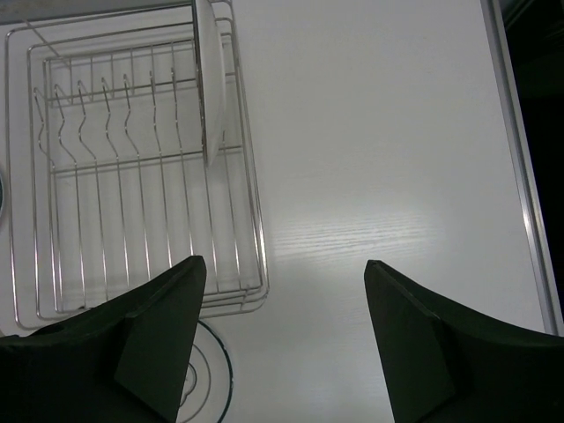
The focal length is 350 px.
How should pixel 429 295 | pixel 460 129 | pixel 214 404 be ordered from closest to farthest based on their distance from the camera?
pixel 429 295 < pixel 214 404 < pixel 460 129

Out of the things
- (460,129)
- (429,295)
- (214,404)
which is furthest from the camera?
(460,129)

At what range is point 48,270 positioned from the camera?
1.600 feet

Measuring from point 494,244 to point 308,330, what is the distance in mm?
285

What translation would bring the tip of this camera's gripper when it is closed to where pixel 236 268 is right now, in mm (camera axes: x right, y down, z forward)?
(-69, 51, 331)

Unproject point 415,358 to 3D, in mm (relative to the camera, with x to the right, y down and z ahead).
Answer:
(33, 37, 89)

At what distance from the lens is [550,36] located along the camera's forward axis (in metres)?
0.657

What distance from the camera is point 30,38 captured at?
1.749ft

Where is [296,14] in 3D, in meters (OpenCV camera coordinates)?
(0.012, -0.310, 0.529)

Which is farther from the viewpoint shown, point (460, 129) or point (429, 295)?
point (460, 129)

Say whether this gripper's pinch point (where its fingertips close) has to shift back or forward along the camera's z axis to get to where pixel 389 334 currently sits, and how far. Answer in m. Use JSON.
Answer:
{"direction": "back", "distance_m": 0.037}

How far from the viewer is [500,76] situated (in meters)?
0.513

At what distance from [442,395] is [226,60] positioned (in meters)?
0.539

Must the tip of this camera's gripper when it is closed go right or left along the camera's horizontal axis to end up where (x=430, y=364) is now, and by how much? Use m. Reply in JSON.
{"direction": "right", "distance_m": 0.036}

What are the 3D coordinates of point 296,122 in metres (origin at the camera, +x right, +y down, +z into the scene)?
(0.012, -0.135, 0.505)

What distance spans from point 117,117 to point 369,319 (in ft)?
1.528

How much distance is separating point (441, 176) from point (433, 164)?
0.85 inches

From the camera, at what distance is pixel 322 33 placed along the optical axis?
524 mm

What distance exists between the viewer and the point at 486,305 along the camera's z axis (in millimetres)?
471

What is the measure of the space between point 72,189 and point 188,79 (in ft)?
0.767

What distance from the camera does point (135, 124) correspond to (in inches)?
20.09

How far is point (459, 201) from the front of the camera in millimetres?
487

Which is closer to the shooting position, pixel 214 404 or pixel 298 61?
pixel 214 404

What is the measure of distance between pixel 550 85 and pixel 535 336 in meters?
0.783

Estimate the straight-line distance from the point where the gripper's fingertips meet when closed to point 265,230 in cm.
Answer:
33.8

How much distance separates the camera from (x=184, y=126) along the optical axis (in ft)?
1.668
